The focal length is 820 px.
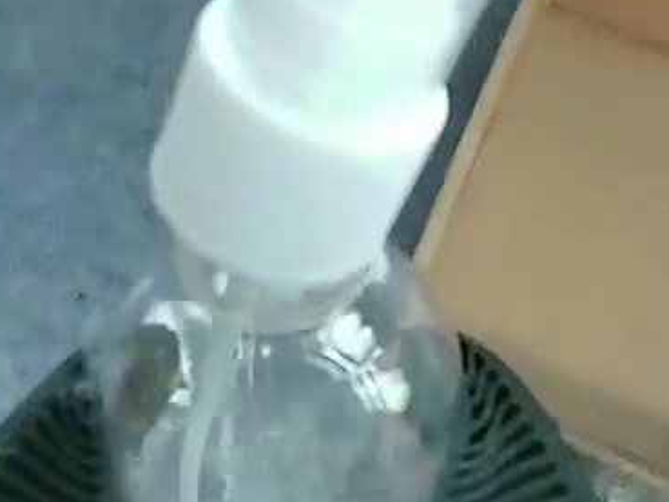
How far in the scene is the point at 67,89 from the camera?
0.324m

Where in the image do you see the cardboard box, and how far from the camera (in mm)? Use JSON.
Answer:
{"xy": [644, 240], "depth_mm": 297}

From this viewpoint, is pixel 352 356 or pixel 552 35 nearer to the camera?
pixel 352 356

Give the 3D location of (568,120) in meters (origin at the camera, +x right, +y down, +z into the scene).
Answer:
(0.088, -0.049, 0.306)

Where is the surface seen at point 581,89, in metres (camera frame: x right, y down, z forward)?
(0.093, -0.061, 0.307)

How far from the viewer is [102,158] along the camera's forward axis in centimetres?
31.8

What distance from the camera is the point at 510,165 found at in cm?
30.5

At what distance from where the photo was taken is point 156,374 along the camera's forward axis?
101 mm

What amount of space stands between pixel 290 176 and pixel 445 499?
1.67 inches

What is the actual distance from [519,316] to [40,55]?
0.214 m

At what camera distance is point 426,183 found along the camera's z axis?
30.8 centimetres

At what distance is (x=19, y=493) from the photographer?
0.089 metres

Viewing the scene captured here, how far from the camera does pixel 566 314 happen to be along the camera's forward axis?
0.295 meters

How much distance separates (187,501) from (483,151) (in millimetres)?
226

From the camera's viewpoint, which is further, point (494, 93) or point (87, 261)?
point (87, 261)

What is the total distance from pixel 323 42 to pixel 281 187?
0.61 inches

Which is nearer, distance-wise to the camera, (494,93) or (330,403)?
(330,403)

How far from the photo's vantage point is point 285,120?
0.076 m
